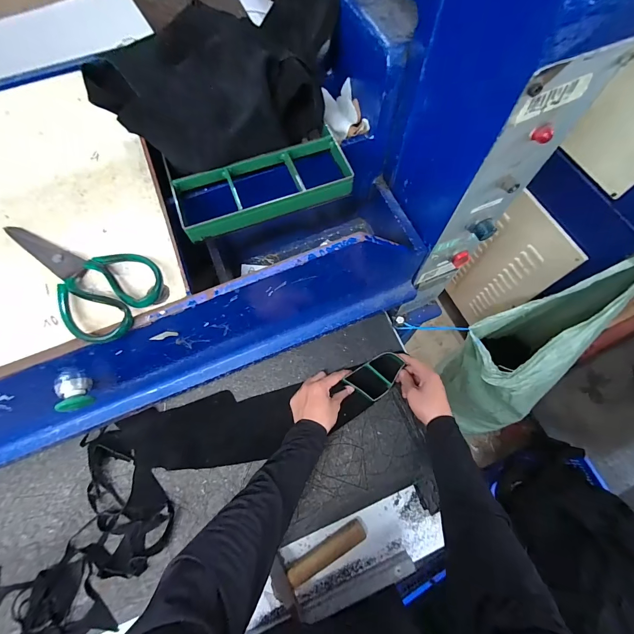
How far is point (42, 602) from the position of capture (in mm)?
483

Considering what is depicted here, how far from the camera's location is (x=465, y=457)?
1.540 feet

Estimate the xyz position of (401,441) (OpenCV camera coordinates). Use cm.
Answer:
(15.6, 22.9, 58.3)

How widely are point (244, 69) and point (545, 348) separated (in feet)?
3.093

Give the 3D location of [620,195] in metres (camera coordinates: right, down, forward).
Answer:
(0.723, -0.289, 0.756)

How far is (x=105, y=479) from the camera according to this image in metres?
0.548

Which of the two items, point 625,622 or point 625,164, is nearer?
point 625,164

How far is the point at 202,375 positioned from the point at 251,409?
0.477 feet

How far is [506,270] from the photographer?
1.187 m

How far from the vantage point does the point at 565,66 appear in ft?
0.786

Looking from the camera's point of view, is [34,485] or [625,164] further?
[625,164]

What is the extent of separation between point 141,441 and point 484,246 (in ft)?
4.201

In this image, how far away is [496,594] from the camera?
351mm

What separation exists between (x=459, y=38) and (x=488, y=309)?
4.085 feet

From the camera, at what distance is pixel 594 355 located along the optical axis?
1510 millimetres

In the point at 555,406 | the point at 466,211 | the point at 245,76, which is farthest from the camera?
the point at 555,406

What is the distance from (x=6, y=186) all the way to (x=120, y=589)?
0.607 metres

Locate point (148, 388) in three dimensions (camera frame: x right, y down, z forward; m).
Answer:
(-0.257, 0.110, 0.483)

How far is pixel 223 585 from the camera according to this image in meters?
0.334

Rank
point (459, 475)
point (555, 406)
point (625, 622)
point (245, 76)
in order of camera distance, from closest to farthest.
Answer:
point (245, 76), point (459, 475), point (625, 622), point (555, 406)

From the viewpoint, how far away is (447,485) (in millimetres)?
467

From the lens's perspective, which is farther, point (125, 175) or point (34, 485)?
point (34, 485)

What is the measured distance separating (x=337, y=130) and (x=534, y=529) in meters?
1.340
